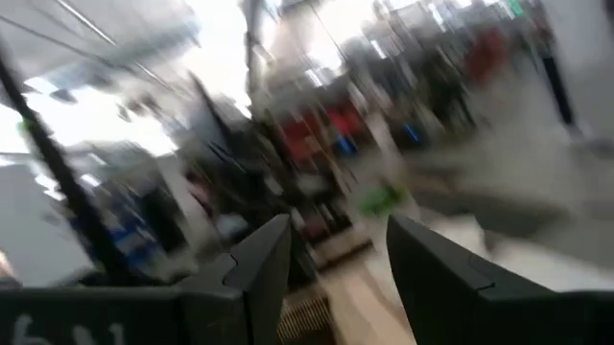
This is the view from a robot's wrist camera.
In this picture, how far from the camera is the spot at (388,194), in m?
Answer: Approximately 0.742 m
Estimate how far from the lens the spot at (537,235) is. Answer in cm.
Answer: Approximately 171.1 cm
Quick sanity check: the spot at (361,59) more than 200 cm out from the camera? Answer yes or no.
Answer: Yes
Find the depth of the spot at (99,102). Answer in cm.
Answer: Approximately 325.1 cm
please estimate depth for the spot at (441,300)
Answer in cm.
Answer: Approximately 7.0 cm
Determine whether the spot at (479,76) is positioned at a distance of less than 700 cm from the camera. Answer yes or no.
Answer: Yes
